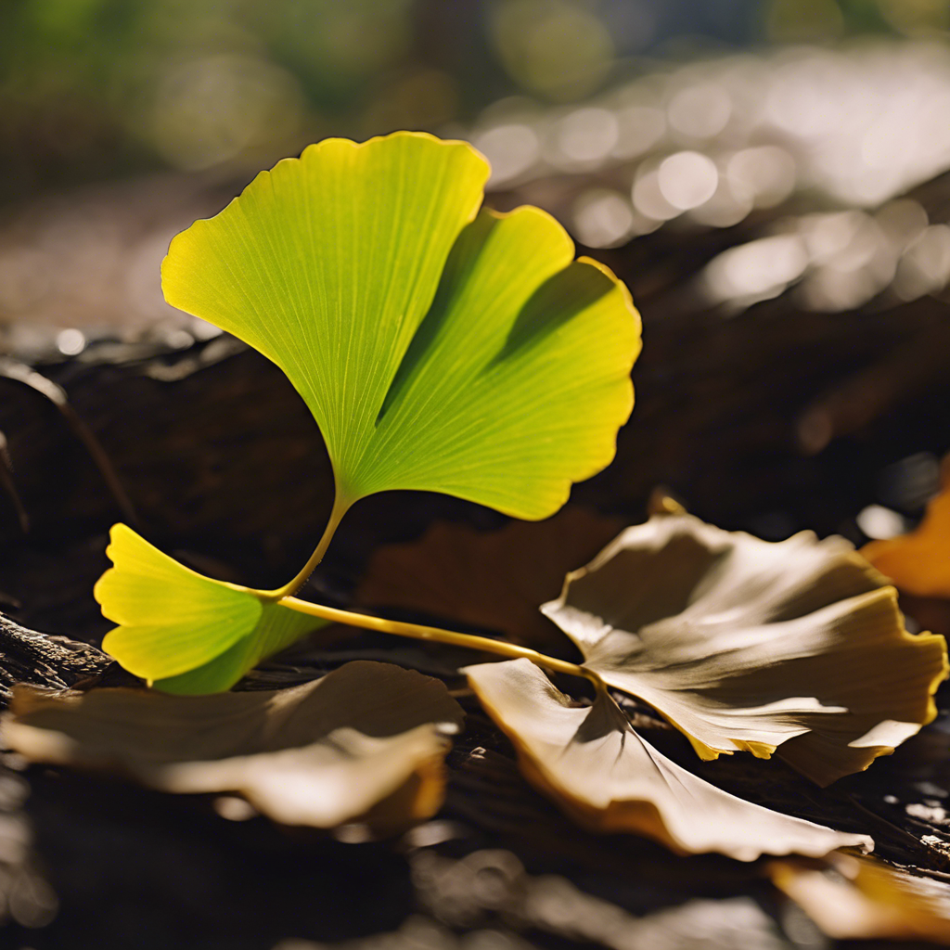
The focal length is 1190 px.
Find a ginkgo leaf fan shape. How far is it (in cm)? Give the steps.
Position in the image: (421, 323)
Opposite edges: (227, 209), (615, 437)
Apparent size = sqrt((615 - 227)^2 + (437 - 209)^2) = 450 px
True size ≈ 6.2 cm
Distance from the camera = focal length * true size / apparent size = 1190 * 6.2 / 450 = 16.4 cm
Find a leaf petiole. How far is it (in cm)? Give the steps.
Position in the image: (440, 636)
Opposite edges: (283, 602), (599, 676)
Apparent size = sqrt((599 - 283)^2 + (676 - 602)^2) = 325 px
True size ≈ 4.7 cm
Distance from the camera = focal length * true size / apparent size = 1190 * 4.7 / 325 = 17.2 cm
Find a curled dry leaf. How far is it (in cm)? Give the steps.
Position in the image: (631, 774)
Opposite edges: (466, 671), (867, 847)
Apparent size = sqrt((867 - 466)^2 + (847 - 671)^2) = 438 px
True size ≈ 5.5 cm
Distance from the camera = focal length * true size / apparent size = 1190 * 5.5 / 438 = 14.9 cm
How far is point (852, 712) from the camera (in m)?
0.172
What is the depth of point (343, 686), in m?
0.156
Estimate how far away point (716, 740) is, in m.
0.162
